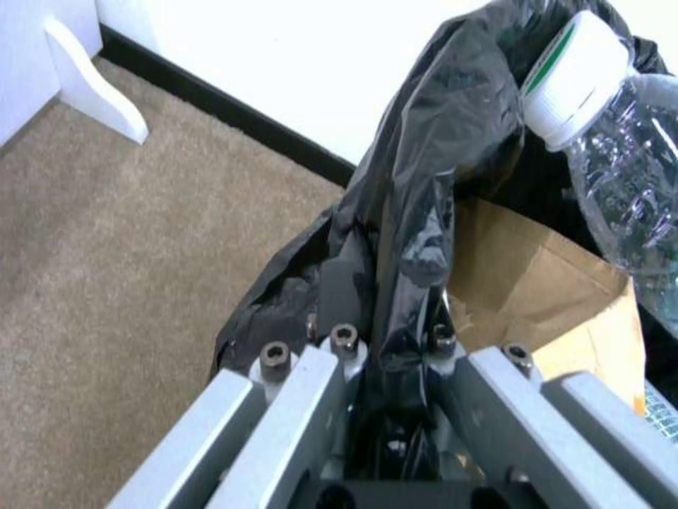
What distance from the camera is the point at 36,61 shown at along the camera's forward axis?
1.667 feet

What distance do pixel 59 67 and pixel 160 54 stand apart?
15.1 centimetres

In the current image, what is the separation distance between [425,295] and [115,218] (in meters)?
0.577

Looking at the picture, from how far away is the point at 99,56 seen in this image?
633 millimetres

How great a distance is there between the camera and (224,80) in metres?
0.626

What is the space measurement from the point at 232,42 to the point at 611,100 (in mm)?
575

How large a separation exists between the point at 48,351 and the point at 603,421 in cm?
56.7

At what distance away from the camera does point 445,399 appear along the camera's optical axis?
0.095 meters

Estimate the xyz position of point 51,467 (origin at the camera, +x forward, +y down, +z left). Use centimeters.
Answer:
(39.6, 18.5, 33.3)

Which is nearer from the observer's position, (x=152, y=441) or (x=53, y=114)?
(x=152, y=441)

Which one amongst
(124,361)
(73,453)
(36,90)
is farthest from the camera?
(36,90)

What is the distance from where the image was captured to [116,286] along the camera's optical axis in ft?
1.624

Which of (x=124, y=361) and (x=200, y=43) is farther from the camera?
(x=200, y=43)

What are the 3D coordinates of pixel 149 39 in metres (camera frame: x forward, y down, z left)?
(0.606, -0.283, 0.337)

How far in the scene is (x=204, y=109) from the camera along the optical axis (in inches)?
26.32

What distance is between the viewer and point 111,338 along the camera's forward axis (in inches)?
18.39

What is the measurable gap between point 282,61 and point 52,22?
33.6 centimetres

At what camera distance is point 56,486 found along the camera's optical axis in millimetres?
391

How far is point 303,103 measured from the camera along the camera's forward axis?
2.033 ft

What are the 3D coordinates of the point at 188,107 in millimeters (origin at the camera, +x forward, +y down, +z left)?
(664, -210, 293)

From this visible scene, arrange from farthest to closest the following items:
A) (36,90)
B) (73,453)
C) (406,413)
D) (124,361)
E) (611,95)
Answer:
(36,90) → (124,361) → (73,453) → (611,95) → (406,413)

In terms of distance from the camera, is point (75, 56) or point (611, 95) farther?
point (75, 56)

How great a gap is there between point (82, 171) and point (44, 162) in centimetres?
5.0
